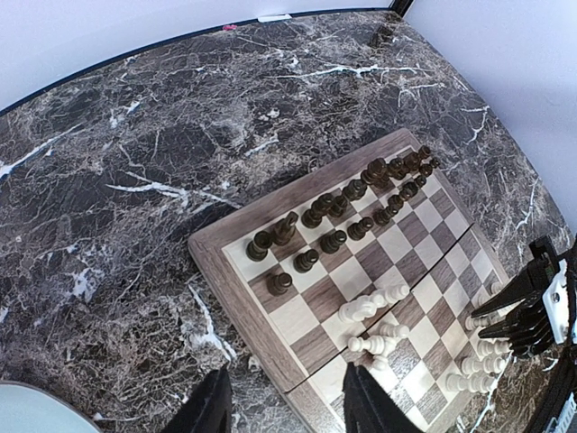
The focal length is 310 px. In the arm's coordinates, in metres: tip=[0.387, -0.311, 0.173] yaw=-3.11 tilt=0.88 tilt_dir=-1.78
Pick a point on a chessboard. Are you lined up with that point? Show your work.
Chessboard: pixel (431, 250)
Going straight down, the gripper lands at: (235, 363)
Offset right in the image ≈ 0.189 m
Offset up in the image ≈ 0.099 m
Image right, in the arm's axes = (cos(yaw), sin(yaw)) = (cos(-3.11), sin(-3.11)) = (-1.000, -0.032)
Image up, in the arm's axes = (-sin(yaw), cos(yaw)) = (0.032, -1.000)
Move = offset right × image right + offset up × image up = 0.189 × (-1.000, -0.032) + 0.099 × (0.032, -1.000) = (-0.186, -0.105) m
Goal = tip + move = (0.387, -0.311) + (-0.186, -0.105) = (0.201, -0.416) m
Length of the move = √((-0.186)² + (-0.105)²) = 0.214 m
Lined up (within 0.02 m)? 0.214 ≥ 0.02, so no
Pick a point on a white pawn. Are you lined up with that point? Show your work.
White pawn: pixel (499, 347)
Going straight down, the gripper lands at: (235, 363)
Offset right in the image ≈ 0.247 m
Offset up in the image ≈ -0.011 m (as if seen from straight overhead; perspective puts the point's pixel above the landing spot)
Image right, in the arm's axes = (cos(yaw), sin(yaw)) = (cos(-3.11), sin(-3.11)) = (-1.000, -0.032)
Image up, in the arm's axes = (-sin(yaw), cos(yaw)) = (0.032, -1.000)
Move = offset right × image right + offset up × image up = 0.247 × (-1.000, -0.032) + (-0.011) × (0.032, -1.000) = (-0.247, 0.003) m
Goal = tip + move = (0.387, -0.311) + (-0.247, 0.003) = (0.140, -0.308) m
Length of the move = √((-0.247)² + 0.003²) = 0.247 m
Lined up (within 0.02 m)? 0.247 ≥ 0.02, so no
